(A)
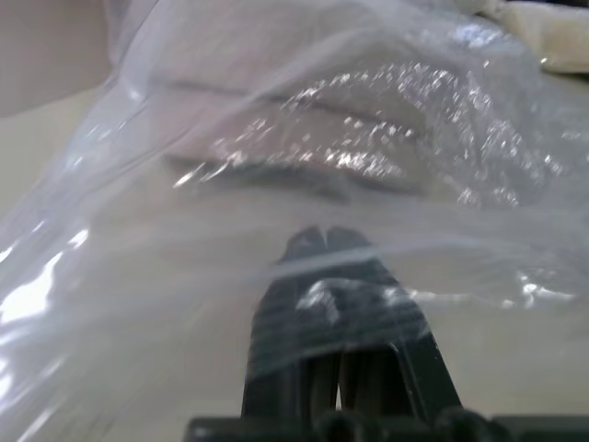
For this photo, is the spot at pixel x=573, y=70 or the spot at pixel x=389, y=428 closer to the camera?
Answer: the spot at pixel x=389, y=428
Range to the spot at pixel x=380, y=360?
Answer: 6.3cm
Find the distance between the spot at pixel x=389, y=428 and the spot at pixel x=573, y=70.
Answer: 37.6cm
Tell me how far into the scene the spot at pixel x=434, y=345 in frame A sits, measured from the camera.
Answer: 6.4cm
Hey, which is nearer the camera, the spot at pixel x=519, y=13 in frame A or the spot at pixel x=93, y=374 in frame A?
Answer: the spot at pixel x=93, y=374 in frame A
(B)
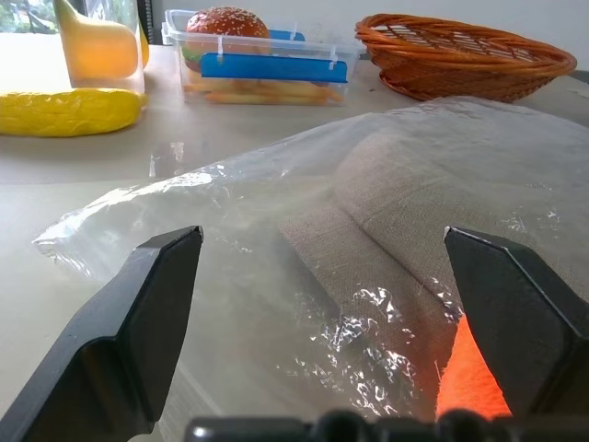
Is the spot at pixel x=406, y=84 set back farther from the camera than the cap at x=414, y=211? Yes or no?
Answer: yes
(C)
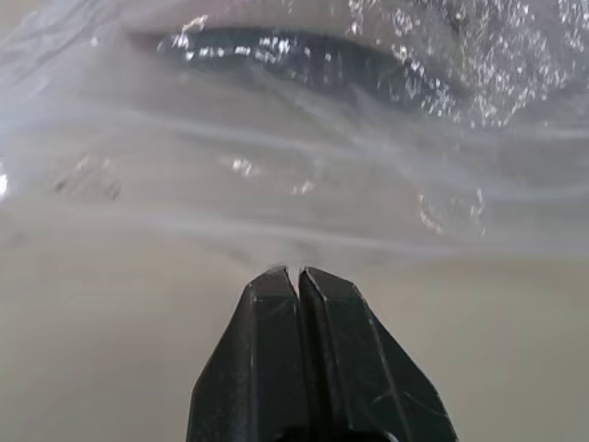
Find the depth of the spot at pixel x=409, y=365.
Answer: 7.0cm
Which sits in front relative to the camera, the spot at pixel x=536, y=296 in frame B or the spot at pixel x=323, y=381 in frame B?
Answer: the spot at pixel x=536, y=296 in frame B
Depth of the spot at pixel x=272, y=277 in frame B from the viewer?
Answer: 15.3cm
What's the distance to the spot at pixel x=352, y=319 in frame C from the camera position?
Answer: 7.5cm
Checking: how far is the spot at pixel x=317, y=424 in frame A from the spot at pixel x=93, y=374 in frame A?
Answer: 10.4cm
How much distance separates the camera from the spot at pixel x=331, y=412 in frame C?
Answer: 6.0cm
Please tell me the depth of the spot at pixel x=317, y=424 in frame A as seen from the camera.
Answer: 5.3cm
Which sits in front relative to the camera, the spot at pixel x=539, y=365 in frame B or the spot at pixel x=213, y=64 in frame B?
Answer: the spot at pixel x=539, y=365 in frame B
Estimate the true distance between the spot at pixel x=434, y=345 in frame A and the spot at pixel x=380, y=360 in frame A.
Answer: 1.0cm
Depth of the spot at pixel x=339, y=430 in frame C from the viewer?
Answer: 5.9cm
